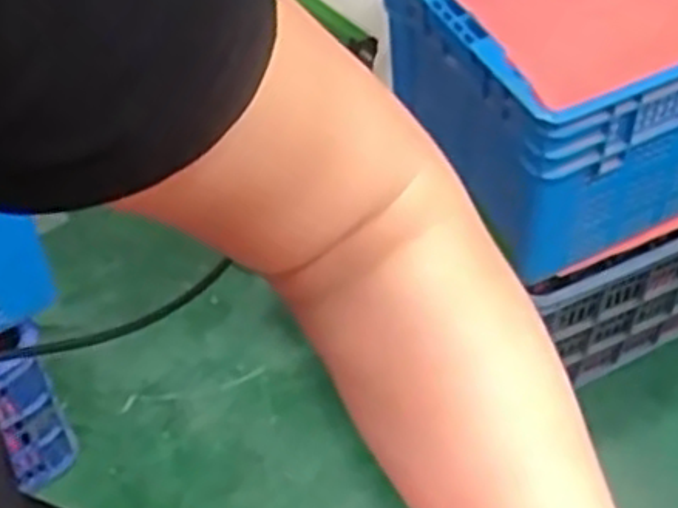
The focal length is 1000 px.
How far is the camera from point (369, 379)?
0.332m

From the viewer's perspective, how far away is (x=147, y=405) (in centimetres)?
144.9

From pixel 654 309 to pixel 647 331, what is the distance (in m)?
0.056

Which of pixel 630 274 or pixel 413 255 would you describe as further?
pixel 630 274

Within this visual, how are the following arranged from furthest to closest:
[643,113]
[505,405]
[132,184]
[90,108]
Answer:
[643,113] → [505,405] → [132,184] → [90,108]

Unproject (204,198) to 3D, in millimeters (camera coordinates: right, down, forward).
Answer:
(-40, -17, 304)

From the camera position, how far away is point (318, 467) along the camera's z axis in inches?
55.92

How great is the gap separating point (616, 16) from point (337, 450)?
0.709 metres

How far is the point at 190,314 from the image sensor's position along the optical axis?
1.538m

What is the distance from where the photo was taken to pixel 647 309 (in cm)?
137.8

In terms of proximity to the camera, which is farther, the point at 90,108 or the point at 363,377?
the point at 363,377

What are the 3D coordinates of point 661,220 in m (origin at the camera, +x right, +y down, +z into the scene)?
(0.407, -0.042, 1.227)

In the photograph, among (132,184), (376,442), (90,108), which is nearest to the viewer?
(90,108)

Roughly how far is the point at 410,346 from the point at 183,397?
118.1 cm

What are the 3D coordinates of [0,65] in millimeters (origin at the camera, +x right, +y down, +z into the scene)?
(-62, -35, 190)

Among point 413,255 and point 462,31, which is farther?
point 462,31

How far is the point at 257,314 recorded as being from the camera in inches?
61.69

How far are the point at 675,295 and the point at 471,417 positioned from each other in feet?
3.766

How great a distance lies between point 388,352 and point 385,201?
49mm

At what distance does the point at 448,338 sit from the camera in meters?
0.310

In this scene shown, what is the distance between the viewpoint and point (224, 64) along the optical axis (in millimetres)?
225

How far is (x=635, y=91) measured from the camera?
0.982 metres
